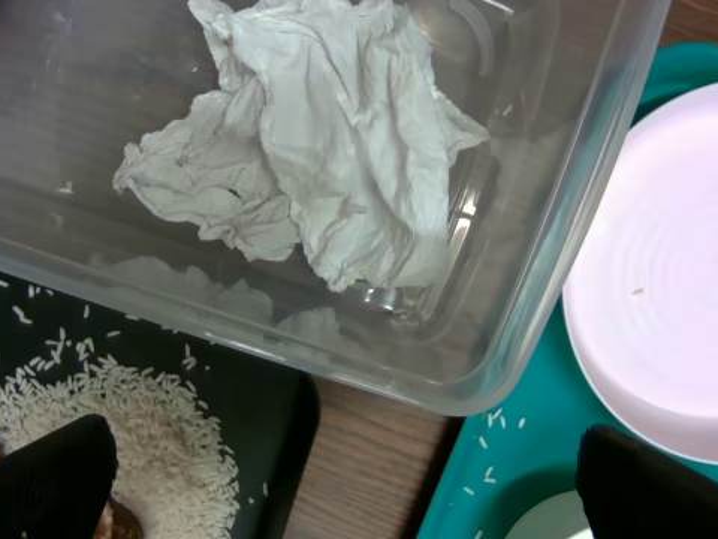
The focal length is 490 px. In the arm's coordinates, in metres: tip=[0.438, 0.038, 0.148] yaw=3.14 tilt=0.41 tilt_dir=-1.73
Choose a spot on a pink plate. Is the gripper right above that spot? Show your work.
Pink plate: at (694, 291)
Going straight down, the gripper lands at: (326, 323)
Offset right in the image ≈ 0.192 m
Offset up in the image ≈ 0.017 m
Image right, in the arm's axes = (cos(yaw), sin(yaw)) = (cos(3.14), sin(3.14)) = (-1.000, 0.002)
Image up, in the arm's axes = (-sin(yaw), cos(yaw)) = (-0.002, -1.000)
Move = offset right * image right + offset up * image up = 0.192 * (-1.000, 0.002) + 0.017 * (-0.002, -1.000) = (-0.192, -0.017) m
New position = tip + move = (0.438, 0.038) + (-0.192, -0.017) = (0.246, 0.021) m
Length of the move = sqrt((-0.192)^2 + (-0.017)^2) = 0.193 m
Lined up (within 0.02 m)? 0.193 >= 0.02, so no
